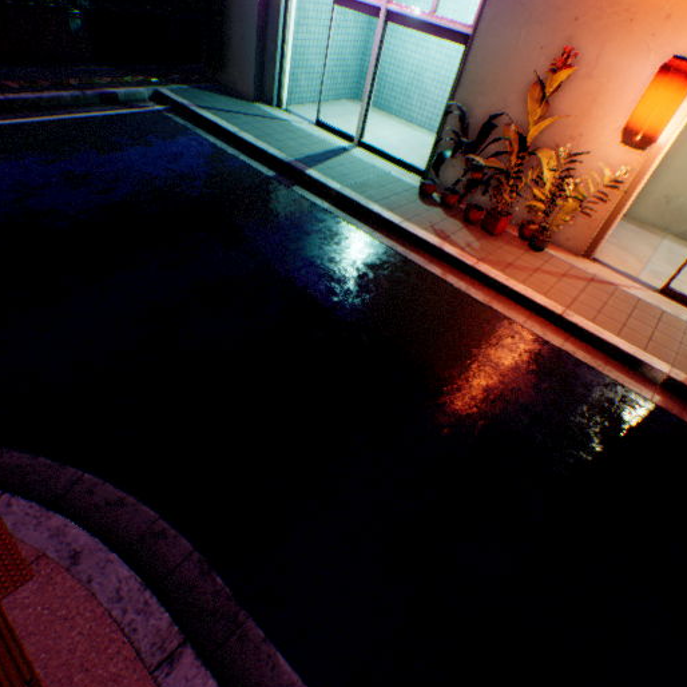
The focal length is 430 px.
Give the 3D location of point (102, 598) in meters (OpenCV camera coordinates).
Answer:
(-1.45, 1.53, 2.54)

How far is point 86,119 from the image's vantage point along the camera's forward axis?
26.5 ft

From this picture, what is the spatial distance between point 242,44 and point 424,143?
4710 mm

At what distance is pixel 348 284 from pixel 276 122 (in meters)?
5.69

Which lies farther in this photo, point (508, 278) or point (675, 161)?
point (675, 161)

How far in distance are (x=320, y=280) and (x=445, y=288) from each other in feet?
6.06

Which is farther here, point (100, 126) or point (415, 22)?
point (100, 126)

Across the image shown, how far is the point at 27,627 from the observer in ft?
7.77

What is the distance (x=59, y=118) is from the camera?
7.89 meters

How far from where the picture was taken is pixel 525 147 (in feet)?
21.0

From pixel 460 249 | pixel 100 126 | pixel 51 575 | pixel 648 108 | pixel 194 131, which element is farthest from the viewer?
pixel 194 131

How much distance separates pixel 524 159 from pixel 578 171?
85 centimetres

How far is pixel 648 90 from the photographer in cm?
527

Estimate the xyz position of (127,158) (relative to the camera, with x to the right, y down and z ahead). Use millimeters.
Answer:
(-3741, -3215, 7234)

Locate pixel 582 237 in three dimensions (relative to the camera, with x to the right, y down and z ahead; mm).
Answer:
(3882, -1748, 7105)

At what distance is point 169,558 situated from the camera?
9.67 ft

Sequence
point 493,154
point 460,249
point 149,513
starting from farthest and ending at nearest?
1. point 493,154
2. point 460,249
3. point 149,513

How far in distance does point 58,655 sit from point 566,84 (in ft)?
27.5

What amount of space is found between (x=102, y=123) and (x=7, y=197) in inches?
129

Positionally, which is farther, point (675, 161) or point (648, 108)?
point (675, 161)

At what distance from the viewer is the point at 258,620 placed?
281cm

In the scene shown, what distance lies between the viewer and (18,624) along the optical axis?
2.37 metres

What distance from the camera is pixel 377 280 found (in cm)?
601
